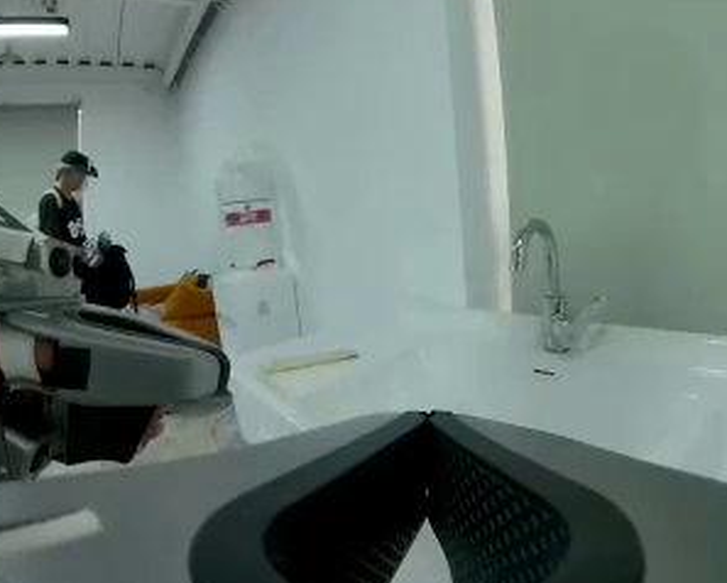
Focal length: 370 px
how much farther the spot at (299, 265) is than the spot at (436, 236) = 689 millimeters
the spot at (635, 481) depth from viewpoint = 58 millimeters
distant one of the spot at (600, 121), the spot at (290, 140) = The spot at (290, 140)
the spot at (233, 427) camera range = 2008 millimeters
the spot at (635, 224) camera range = 624 millimeters
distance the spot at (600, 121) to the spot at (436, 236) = 471 millimeters
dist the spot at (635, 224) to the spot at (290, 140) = 1322 millimeters
